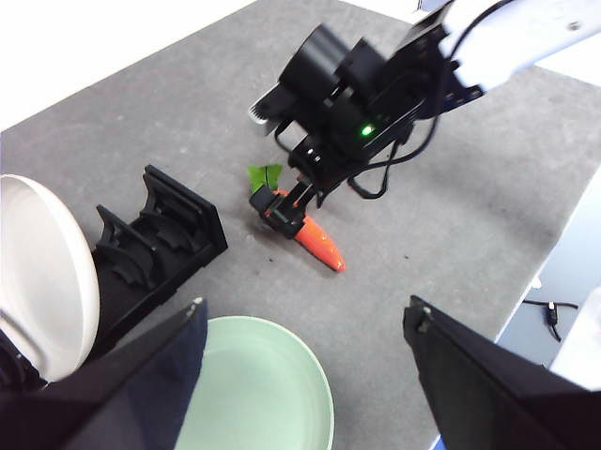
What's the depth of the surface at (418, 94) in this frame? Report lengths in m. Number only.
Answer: 0.350
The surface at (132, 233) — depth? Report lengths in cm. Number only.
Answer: 46.1
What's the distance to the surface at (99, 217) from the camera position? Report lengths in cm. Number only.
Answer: 56.9
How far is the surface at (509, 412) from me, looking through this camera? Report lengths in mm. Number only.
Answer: 78
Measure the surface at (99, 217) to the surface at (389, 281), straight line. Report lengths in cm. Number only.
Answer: 38.6
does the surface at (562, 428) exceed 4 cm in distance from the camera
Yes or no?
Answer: Yes
